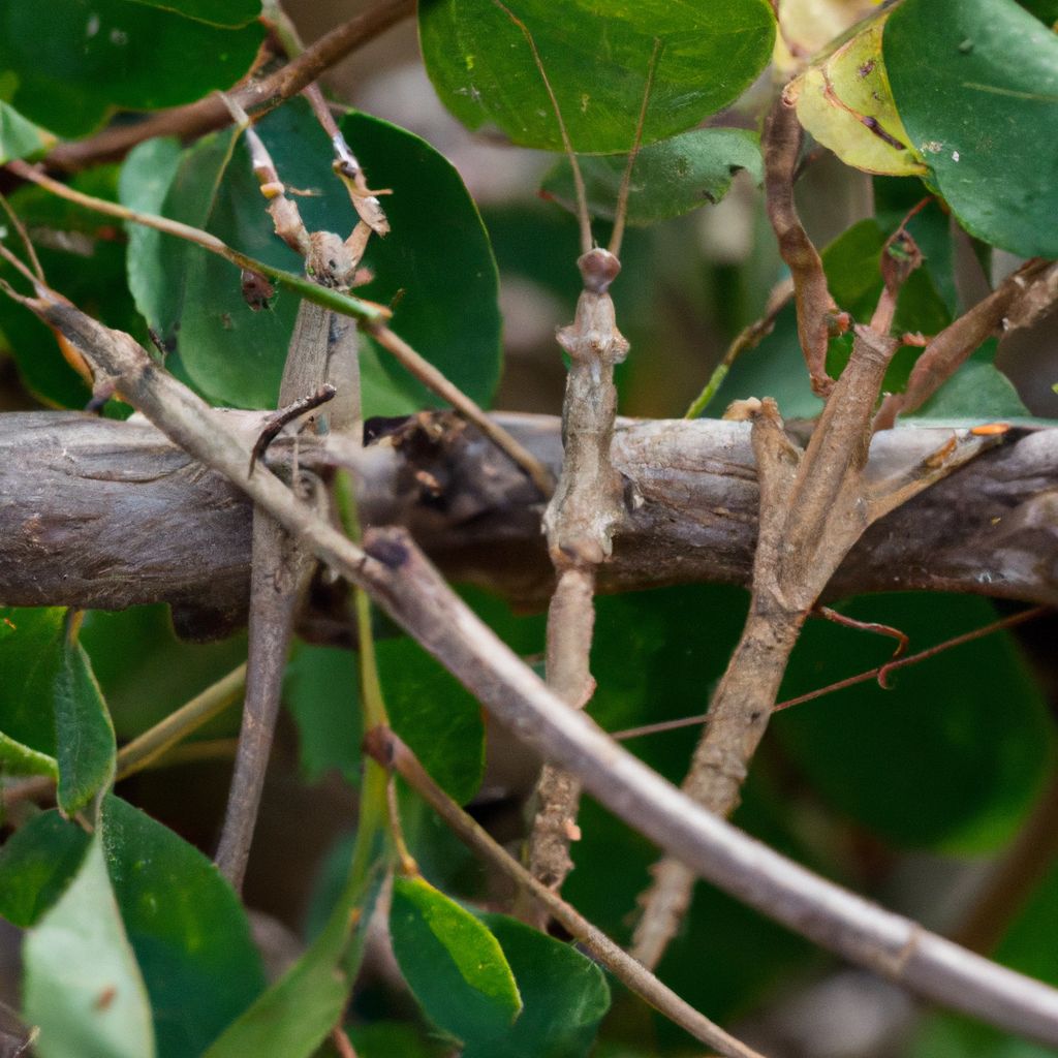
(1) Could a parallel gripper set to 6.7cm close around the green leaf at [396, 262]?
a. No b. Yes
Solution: b
